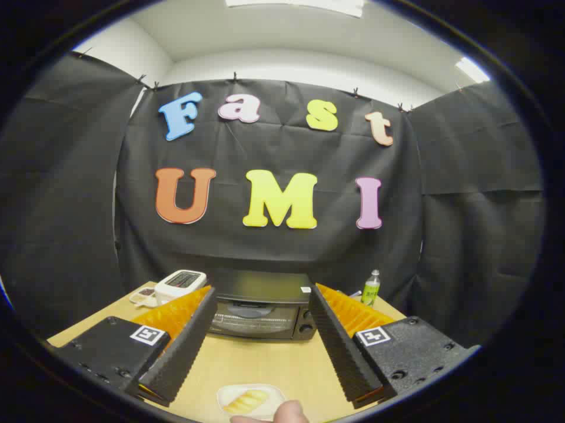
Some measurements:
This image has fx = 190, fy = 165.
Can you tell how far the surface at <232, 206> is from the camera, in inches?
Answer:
33.4
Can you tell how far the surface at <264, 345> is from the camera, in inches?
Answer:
16.3
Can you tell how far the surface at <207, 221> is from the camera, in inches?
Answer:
32.1
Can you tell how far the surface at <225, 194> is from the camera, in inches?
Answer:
33.7
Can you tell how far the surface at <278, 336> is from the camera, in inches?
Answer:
16.7
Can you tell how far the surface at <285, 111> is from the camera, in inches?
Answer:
38.5
